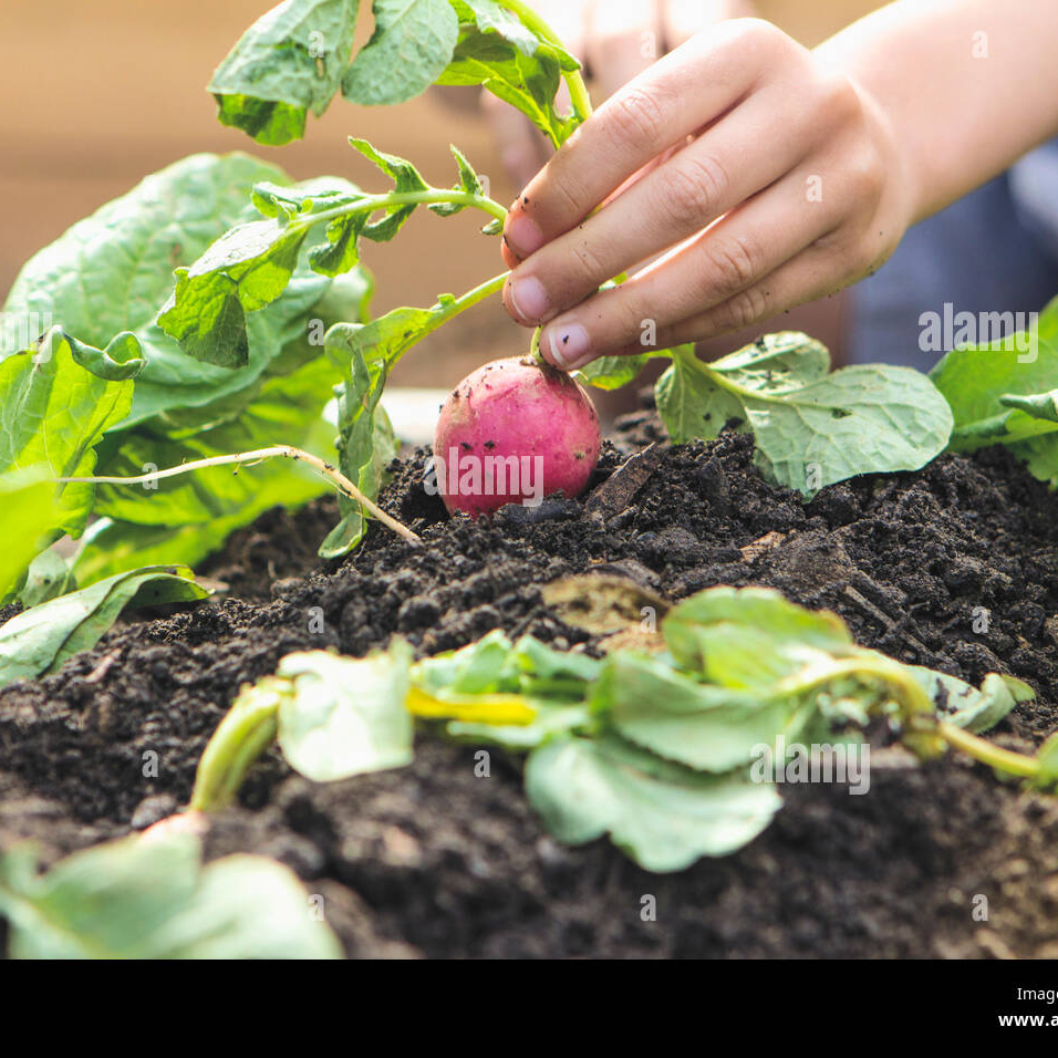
Let's figure out how wide the twig on soil at <262, 456> is.
roughly 0.2 centimetres

the pink radish, width
roughly 3.1 centimetres

How far is the twig on soil at <262, 456> from the pink radish at <514, 438>?
roughly 4.4 centimetres

What is the maximum extent of the twig on soil at <262, 456>?
roughly 6.2 centimetres

Estimate how far from the lens the twig on soil at <262, 456> is.
roughly 26.1 centimetres

